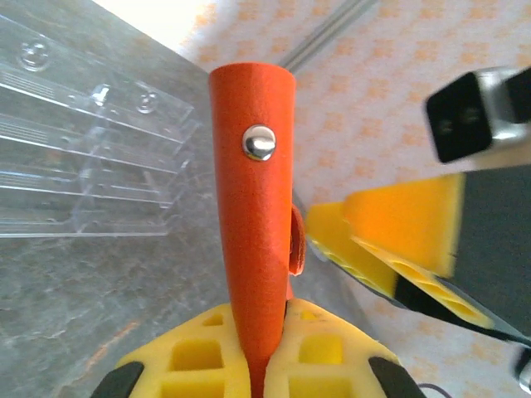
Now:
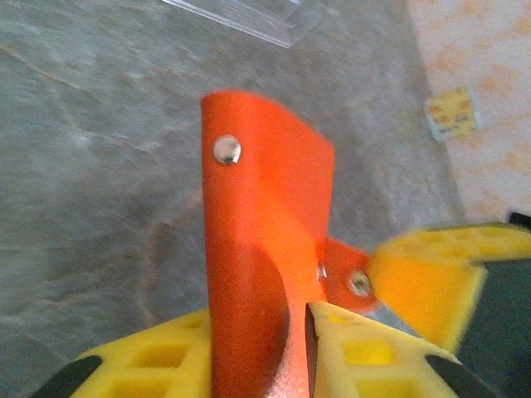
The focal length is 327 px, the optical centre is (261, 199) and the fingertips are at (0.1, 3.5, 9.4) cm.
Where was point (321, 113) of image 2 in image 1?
[198, 272]
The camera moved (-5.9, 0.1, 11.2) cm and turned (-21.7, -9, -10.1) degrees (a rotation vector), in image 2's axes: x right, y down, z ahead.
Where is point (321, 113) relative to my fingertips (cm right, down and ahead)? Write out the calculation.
In image 1: (198, 272)
Lens distortion: small
Corrected for the turn = (198, 272) rotated by (21.7, 9, 10.1) degrees = (250, 139)
Disparity in x = 250 - 321 = -71 px
Pixels from centre = 250 - 261 = -11 px
Depth = (focal length * move right - pixels from centre * move ahead) / disparity = (327 * (-5.9) - (-11) * 11.2) / (-71) = (-1929.3 - (-123.2)) / (-71) = -1806.1 / (-71) = 25.4 cm
Right of the camera = (x - centre x) * depth / focal length = (321 - 261) * 25.4 / 327 = 4.7 cm
Down from the camera = (y - centre y) * depth / focal length = (113 - 199) * 25.4 / 327 = -6.7 cm
Offset = (right, down, depth) - fingertips = (4.7, -6.7, 25.4) - (0.1, 3.5, 9.4) = (4.6, -10.2, 16.0) cm
Between the fingers? no
